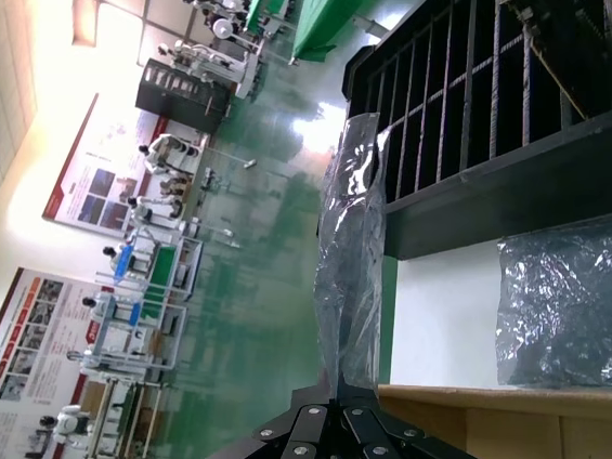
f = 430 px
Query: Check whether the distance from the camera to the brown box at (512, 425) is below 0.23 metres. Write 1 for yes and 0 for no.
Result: 0
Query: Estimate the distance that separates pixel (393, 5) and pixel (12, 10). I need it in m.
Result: 5.48
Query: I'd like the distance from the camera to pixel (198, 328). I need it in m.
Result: 5.45
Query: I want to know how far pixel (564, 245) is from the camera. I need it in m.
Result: 0.44
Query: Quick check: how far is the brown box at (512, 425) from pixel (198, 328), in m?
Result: 5.36
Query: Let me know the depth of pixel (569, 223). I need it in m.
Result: 0.45
